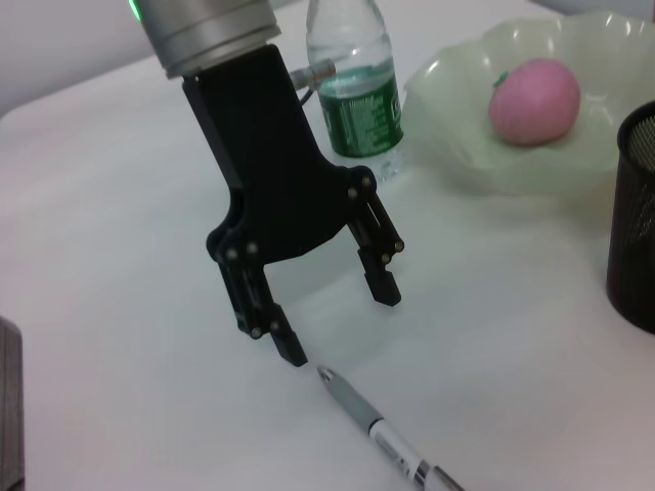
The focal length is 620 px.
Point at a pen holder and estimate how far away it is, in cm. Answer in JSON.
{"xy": [634, 235], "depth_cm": 30.7}
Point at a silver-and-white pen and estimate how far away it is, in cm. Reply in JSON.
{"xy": [382, 433], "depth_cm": 31.1}
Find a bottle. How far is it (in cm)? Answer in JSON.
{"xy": [353, 82], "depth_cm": 43.4}
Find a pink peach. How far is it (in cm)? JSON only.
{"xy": [533, 99], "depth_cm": 44.8}
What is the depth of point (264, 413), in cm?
35.0
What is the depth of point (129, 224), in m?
0.527
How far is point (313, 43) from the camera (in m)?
0.431
